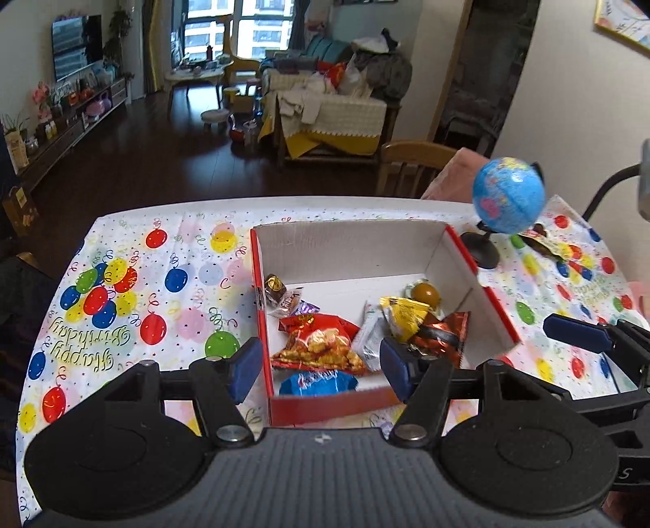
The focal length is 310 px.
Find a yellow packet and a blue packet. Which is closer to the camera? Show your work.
Yellow packet: at (402, 314), depth ≈ 33.5 cm
Blue packet: at (319, 384), depth ≈ 28.0 cm
Comparison: 28.0 < 33.5
Closer to the camera: blue packet
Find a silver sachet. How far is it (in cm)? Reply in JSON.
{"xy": [370, 337], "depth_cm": 33.9}
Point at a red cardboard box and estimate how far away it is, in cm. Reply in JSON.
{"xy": [349, 247], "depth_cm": 40.6}
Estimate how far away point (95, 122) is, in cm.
228.9
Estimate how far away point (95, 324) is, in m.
0.33
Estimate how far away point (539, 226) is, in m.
0.62
